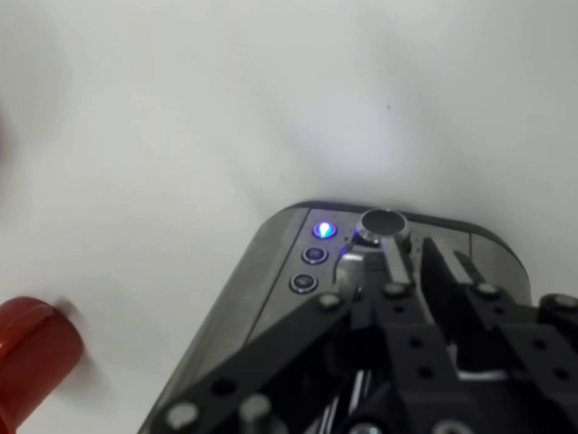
Operator: Is the camera more than 8 centimeters away from the round knob @ (383, 222)? True or false?
Robot: true
Operator: Find the depth of pixel (381, 268). Roughly is fine. Reply in plain English.
Robot: About 15 centimeters from the camera.
Operator: what is distance of pixel (466, 397) to the camera
Roughly is fine. Reply in plain English.
Robot: 8 centimeters from the camera.
Operator: What's the camera's distance to pixel (395, 68)? Roughly is fine. Reply in plain English.
Robot: Approximately 22 centimeters.
Operator: From where the camera is, is pixel (562, 16) the more distant one compared to pixel (117, 68)? True or false?
Robot: false
Operator: Is pixel (194, 46) less than 10 centimeters out from the lens? True or false?
Robot: false
Operator: how far away is pixel (345, 43) from the camera in this shot
Roughly is fine. Reply in plain English.
Robot: Estimated at 22 centimeters.
Operator: If I drew a straight line from pixel (395, 68) to the round knob @ (383, 222), how long would it be? Roughly is fine. Reply in plain English.
Robot: ~8 centimeters
